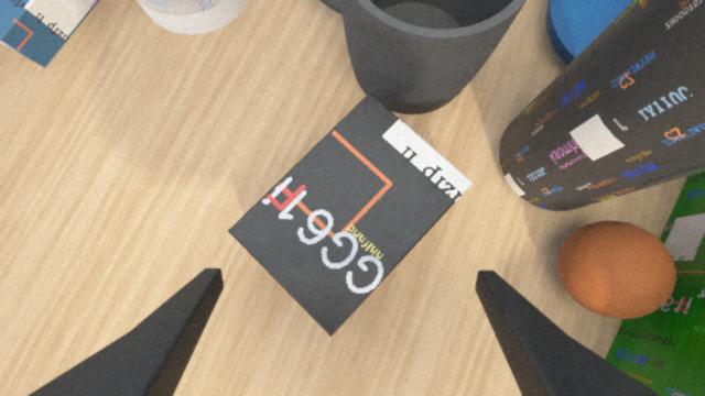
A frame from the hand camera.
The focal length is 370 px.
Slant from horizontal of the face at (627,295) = 37 deg
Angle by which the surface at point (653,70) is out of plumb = 0 deg
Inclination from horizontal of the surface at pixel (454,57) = 89 deg
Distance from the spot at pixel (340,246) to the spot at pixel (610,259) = 10.1 centimetres
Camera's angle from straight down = 12 deg
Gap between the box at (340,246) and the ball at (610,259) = 4.8 centimetres
